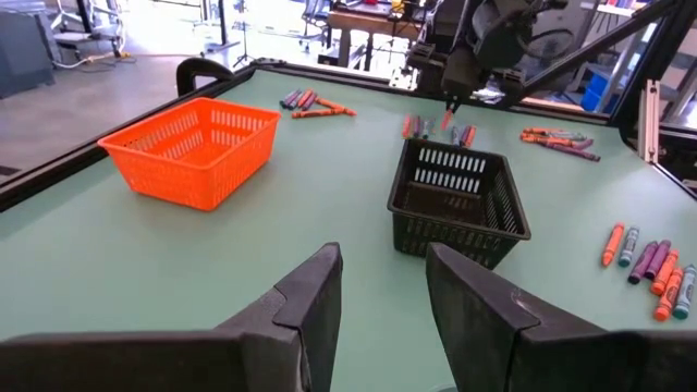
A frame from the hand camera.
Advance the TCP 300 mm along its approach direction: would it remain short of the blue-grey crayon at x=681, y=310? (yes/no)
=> No.
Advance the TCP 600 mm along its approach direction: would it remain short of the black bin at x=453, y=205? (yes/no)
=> No.
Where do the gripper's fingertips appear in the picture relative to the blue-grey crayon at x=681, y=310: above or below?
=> Above.
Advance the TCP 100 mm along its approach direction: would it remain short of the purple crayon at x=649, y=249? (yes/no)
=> Yes.
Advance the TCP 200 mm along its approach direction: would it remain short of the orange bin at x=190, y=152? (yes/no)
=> Yes.
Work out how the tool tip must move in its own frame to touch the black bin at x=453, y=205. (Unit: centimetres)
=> Right 11.0 cm; down 9.7 cm; forward 29.9 cm.
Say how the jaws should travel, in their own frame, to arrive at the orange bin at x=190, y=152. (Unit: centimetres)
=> Left 21.7 cm; down 4.3 cm; forward 34.1 cm.
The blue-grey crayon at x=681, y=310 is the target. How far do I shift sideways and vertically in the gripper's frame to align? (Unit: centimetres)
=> Right 28.3 cm; down 14.6 cm.
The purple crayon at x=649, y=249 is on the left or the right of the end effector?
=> Right.
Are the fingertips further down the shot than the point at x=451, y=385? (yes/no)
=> No.
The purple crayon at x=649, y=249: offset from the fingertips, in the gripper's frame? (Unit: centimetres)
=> Right 31.4 cm; down 12.8 cm; forward 24.4 cm.
